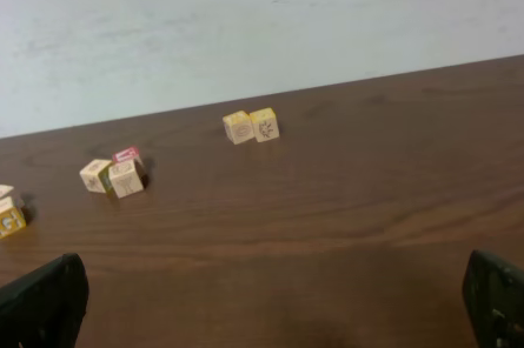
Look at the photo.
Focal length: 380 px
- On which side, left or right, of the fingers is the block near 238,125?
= left
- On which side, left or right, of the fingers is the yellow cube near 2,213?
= left
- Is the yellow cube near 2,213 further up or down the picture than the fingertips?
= up
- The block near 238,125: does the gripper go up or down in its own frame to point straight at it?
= down
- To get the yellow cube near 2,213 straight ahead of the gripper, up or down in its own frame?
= down
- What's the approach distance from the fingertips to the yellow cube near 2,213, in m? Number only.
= 0.272
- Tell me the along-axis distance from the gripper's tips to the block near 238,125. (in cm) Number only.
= 38.5
